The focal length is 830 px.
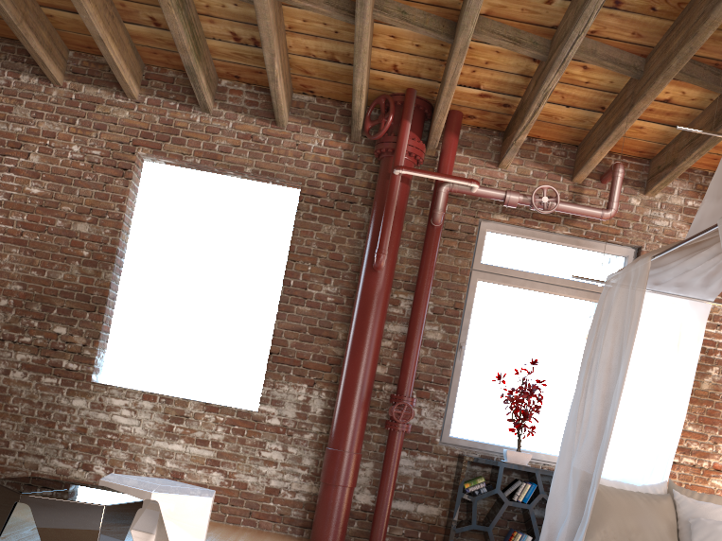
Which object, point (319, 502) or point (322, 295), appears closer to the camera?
point (319, 502)

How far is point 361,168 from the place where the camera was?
665cm

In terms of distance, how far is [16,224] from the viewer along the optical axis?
257 inches

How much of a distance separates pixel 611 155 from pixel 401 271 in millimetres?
1890

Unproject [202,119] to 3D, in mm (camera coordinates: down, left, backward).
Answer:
(-1155, 1238, -6691)

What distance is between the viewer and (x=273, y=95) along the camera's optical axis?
20.2 ft

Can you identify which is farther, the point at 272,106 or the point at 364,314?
the point at 272,106

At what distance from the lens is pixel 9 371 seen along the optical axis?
6336 mm

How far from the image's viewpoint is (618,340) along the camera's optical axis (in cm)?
469

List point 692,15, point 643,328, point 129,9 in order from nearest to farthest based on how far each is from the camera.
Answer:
1. point 692,15
2. point 643,328
3. point 129,9

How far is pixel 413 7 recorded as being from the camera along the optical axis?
5.22 metres

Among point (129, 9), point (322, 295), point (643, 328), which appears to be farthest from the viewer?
point (322, 295)

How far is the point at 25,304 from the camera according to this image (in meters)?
6.43

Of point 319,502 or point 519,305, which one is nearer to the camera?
point 319,502

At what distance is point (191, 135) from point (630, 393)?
382cm

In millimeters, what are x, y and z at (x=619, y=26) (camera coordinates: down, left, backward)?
(-1387, -1480, -5003)

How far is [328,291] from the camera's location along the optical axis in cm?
648

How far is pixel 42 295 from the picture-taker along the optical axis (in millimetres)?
6441

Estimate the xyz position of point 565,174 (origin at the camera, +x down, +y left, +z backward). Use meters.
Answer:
(-0.74, -1.60, -6.67)

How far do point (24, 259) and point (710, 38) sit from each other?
498cm

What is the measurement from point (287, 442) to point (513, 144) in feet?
9.07

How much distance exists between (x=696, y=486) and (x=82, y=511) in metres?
4.89

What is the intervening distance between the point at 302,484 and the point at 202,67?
3128 millimetres
